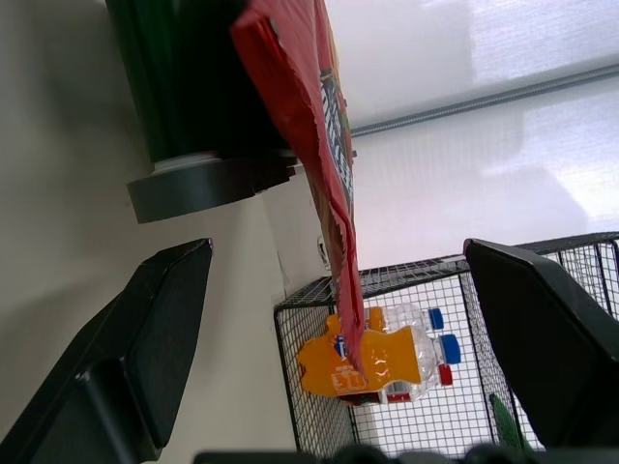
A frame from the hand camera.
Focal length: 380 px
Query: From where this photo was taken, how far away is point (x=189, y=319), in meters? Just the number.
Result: 0.086
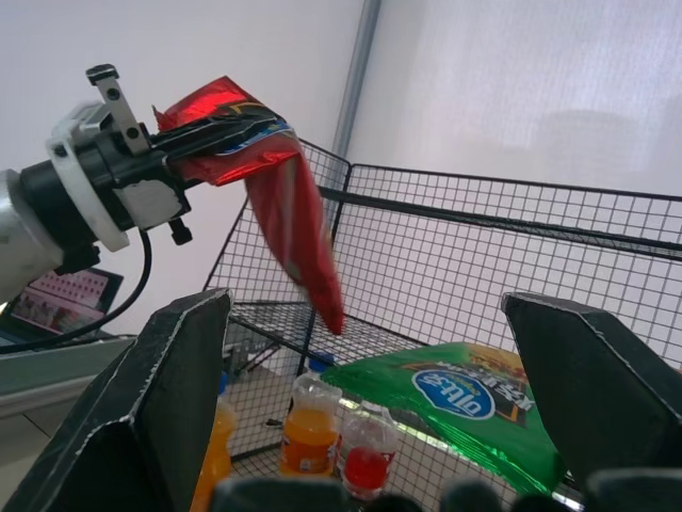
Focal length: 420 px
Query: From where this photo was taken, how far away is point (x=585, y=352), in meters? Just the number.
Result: 0.074
